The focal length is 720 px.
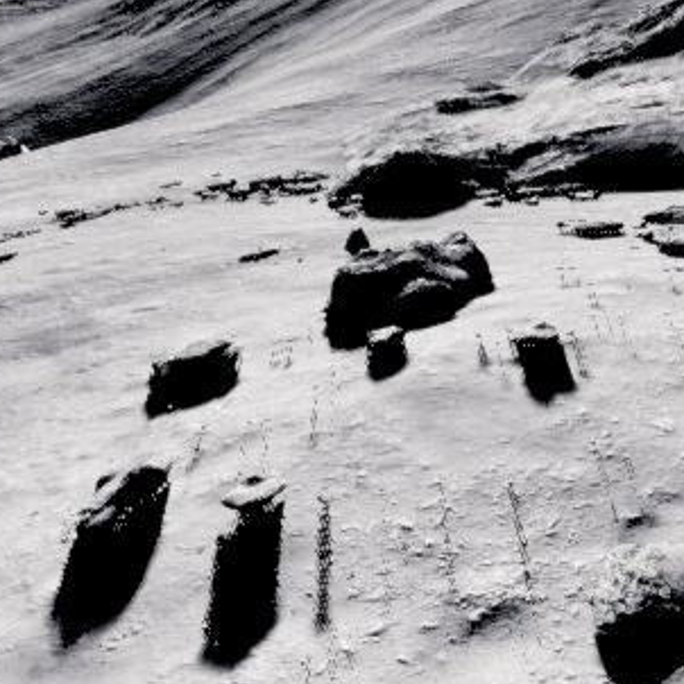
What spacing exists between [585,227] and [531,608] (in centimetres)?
1129

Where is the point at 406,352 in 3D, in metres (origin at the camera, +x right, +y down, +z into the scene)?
(0.85, 0.08, 9.22)

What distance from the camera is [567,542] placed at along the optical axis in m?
5.80

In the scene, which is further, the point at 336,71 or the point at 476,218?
the point at 336,71

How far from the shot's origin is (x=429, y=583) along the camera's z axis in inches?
232

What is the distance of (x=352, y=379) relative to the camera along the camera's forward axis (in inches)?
358

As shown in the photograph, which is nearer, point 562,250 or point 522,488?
point 522,488

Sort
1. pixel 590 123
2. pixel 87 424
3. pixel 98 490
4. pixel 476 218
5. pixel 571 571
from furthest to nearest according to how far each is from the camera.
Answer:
pixel 590 123 > pixel 476 218 > pixel 87 424 > pixel 98 490 > pixel 571 571

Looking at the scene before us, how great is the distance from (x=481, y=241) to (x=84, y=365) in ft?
27.7

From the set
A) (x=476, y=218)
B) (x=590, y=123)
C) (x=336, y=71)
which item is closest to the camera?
(x=476, y=218)

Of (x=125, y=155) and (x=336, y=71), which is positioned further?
(x=336, y=71)

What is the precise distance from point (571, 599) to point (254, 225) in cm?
2015

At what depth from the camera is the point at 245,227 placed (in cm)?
2375

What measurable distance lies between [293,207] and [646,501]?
74.8 ft

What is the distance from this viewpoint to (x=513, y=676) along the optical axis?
4730 millimetres

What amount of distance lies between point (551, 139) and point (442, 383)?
63.6 feet

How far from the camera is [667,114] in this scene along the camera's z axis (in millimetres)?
23521

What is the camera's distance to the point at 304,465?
762 centimetres

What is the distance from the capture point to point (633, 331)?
8600 millimetres

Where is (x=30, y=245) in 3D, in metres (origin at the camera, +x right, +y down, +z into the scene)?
(-11.06, -3.70, 27.67)

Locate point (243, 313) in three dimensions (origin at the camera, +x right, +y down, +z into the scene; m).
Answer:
(-1.77, -0.62, 14.03)

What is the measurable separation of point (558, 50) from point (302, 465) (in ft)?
134

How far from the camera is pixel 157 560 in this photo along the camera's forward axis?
704 centimetres
